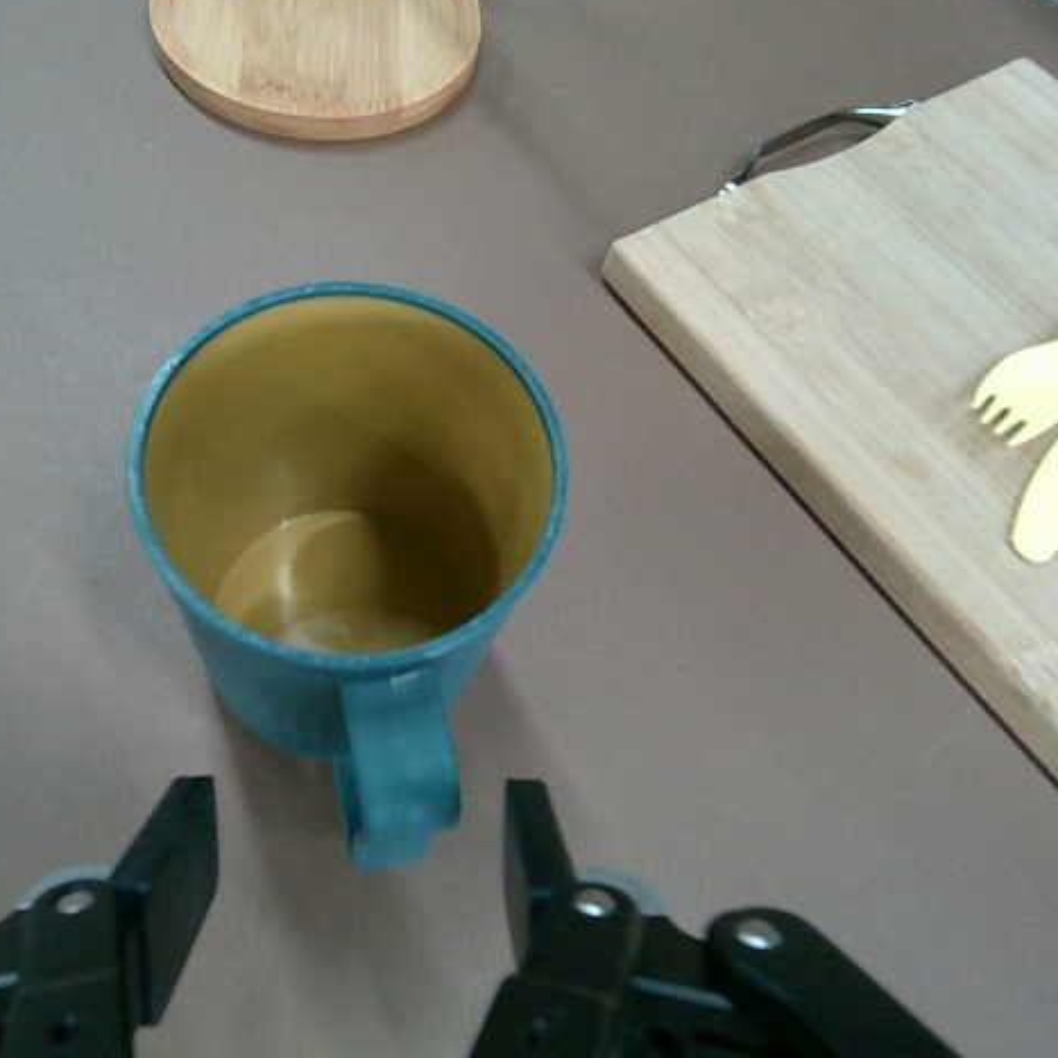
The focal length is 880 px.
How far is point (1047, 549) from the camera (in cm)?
26.4
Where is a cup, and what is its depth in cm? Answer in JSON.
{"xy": [347, 451], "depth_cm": 22.1}
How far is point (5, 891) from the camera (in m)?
0.21
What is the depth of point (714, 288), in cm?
30.3
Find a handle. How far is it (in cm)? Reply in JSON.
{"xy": [397, 780], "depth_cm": 14.8}
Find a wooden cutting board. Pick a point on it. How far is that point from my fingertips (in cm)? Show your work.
Where the fingertips would meet: at (357, 856), depth ≈ 16.4 cm
Wooden cutting board: at (311, 55), depth ≈ 35.2 cm
Forward = object depth - fingertip depth = 35.2 - 16.4 = 18.8 cm
Right of the fingertips ≈ -3.1 cm
Down from the fingertips ≈ -25.1 cm
Distance = sqrt(forward^2 + right^2 + down^2) = sqrt(18.8^2 + (-3.1)^2 + (-25.1)^2) = 31.5 cm
